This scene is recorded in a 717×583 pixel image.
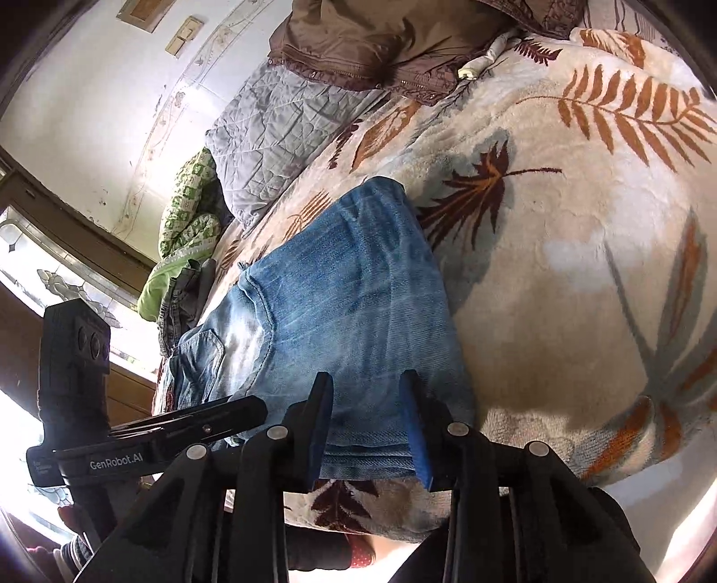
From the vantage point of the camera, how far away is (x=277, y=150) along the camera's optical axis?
1.525ft

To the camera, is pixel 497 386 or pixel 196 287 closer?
pixel 497 386

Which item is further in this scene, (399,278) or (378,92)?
(378,92)

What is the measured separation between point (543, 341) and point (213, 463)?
12.6 centimetres

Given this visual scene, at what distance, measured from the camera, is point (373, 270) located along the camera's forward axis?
0.506ft

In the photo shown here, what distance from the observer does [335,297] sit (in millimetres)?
169

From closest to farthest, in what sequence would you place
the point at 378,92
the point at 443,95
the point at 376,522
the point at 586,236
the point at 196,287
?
the point at 586,236 < the point at 376,522 < the point at 443,95 < the point at 378,92 < the point at 196,287

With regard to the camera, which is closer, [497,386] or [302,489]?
[302,489]

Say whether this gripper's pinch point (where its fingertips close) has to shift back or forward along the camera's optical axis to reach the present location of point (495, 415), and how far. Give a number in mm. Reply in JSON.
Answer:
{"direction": "back", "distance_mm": 32}

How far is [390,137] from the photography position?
0.320 metres

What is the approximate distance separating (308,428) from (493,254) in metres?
0.115

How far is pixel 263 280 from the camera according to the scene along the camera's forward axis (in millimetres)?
214

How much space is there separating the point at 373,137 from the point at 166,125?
97.5 centimetres

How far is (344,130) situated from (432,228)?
412 millimetres

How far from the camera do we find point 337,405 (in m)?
0.132

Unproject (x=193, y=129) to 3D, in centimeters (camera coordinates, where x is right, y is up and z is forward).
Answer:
(-65.2, 68.2, 74.0)

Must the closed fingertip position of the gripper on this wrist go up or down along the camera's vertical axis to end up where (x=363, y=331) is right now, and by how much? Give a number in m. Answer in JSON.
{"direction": "up", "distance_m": 0.024}

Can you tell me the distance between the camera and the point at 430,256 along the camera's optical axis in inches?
5.54

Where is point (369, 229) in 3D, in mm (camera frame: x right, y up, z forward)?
(4, 47, 161)

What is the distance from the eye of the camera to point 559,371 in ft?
0.284

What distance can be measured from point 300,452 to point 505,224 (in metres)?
0.141

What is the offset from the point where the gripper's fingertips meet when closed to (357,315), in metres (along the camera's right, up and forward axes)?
(-0.004, 0.032, 0.022)

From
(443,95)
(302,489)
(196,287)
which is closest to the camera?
(302,489)

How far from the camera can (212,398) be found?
9.52 inches

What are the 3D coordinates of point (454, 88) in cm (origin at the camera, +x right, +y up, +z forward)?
(11.9, 28.7, 26.2)

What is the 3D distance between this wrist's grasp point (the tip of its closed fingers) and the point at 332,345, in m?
0.037

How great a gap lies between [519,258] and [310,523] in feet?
0.699
